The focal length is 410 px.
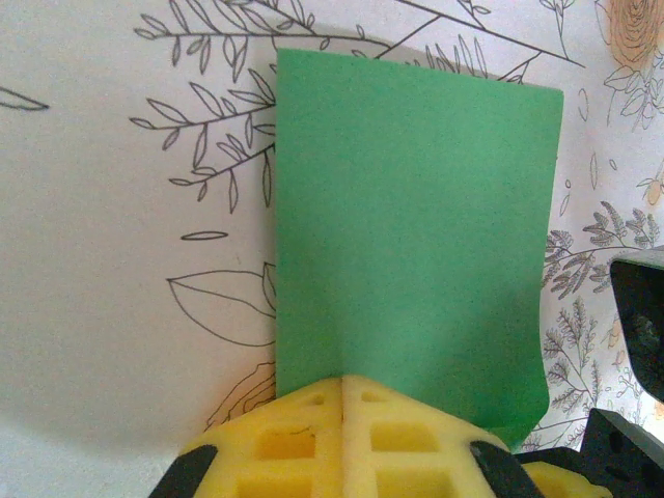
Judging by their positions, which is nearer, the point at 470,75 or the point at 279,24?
the point at 279,24

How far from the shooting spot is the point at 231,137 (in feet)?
0.23

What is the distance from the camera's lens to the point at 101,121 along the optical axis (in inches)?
2.32

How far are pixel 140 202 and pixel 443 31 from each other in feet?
0.24

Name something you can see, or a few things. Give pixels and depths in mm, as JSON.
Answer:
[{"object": "flat rectangle", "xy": [415, 229], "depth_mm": 93}]

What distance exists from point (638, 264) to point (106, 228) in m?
0.13

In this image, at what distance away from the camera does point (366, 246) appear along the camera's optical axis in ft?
0.29

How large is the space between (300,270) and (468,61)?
6.5 cm

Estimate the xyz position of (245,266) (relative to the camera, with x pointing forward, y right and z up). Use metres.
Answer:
(0.076, -0.017, -0.003)

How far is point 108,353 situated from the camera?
0.216ft

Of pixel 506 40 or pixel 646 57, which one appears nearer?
pixel 506 40

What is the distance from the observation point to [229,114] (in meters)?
0.07

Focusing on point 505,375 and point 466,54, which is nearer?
point 466,54

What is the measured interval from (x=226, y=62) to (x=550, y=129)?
9.3 cm

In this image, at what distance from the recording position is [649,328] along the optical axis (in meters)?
0.12

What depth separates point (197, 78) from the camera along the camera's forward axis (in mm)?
65

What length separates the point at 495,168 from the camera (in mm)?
104

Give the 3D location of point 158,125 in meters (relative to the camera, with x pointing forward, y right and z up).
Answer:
(0.063, -0.028, 0.020)
